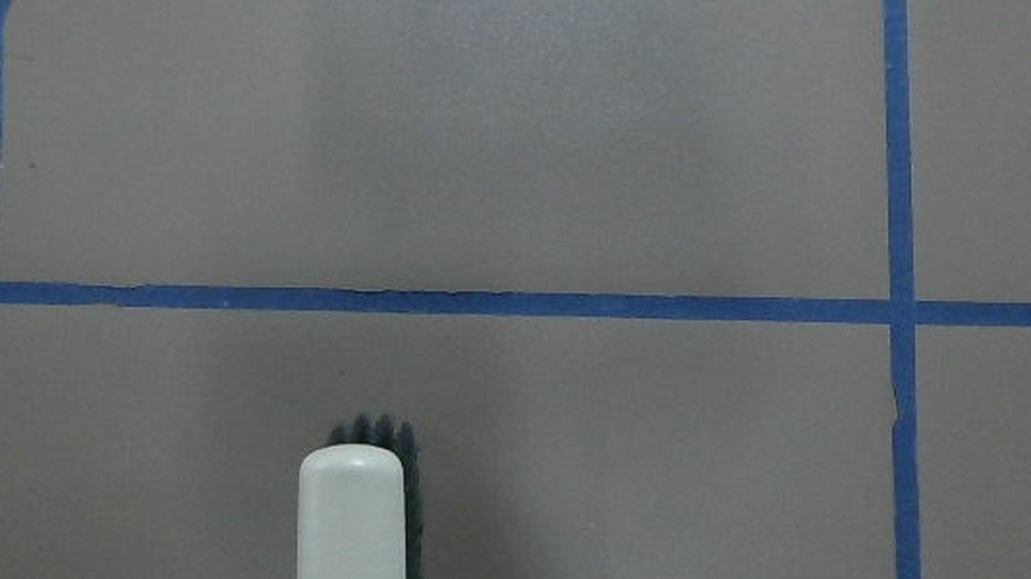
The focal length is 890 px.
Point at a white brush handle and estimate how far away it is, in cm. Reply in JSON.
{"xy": [352, 489], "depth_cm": 32.4}
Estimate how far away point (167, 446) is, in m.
0.385
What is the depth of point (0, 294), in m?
0.396
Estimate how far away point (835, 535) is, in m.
0.365
